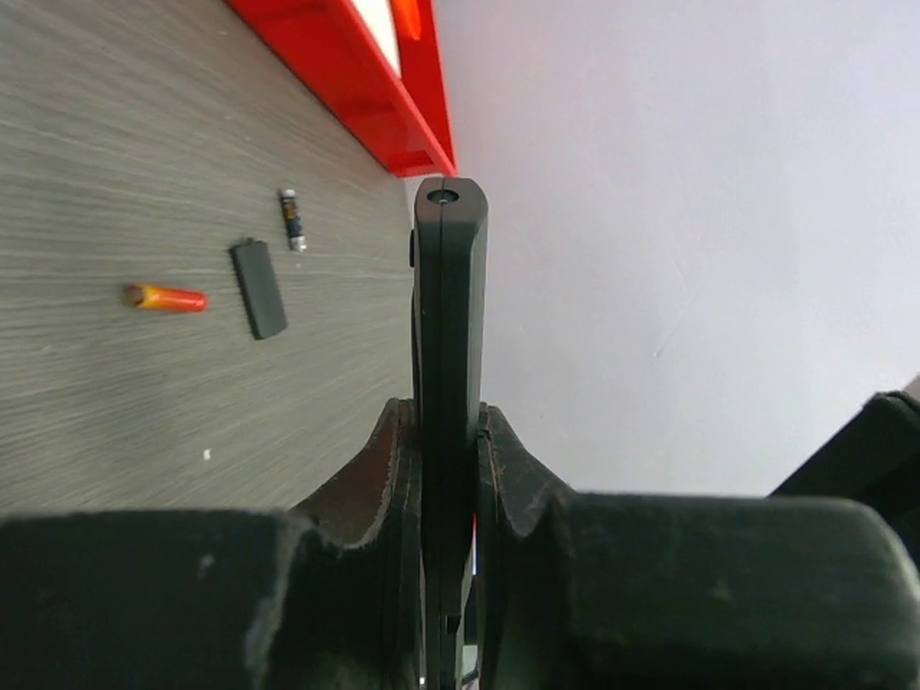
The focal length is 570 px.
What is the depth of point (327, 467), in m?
0.403
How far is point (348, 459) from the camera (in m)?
0.444
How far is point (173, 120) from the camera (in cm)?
28.7
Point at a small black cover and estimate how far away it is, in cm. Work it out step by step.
Position in the image: (256, 279)
Edges: (246, 240), (272, 336)
Size in pixels = sqrt((272 - 246)**2 + (336 - 240)**2) = 99 px
Real size ~ 5.9 cm
Distance from the camera = focal length * real size / size in pixels = 570 * 5.9 / 99 = 34.0 cm
